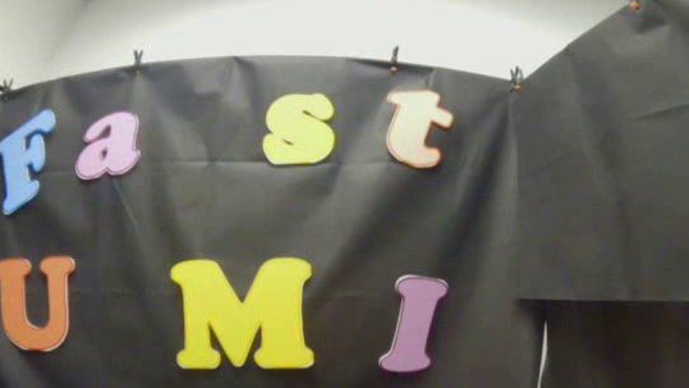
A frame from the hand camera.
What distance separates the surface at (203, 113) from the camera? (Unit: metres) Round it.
About 1.15 m
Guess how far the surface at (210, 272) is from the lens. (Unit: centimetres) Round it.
About 100 cm
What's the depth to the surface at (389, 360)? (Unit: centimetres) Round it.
About 98 cm
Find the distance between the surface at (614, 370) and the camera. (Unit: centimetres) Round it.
About 66 cm
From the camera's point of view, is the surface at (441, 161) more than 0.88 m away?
Yep
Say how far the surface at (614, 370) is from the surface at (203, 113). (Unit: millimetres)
About 1299 mm
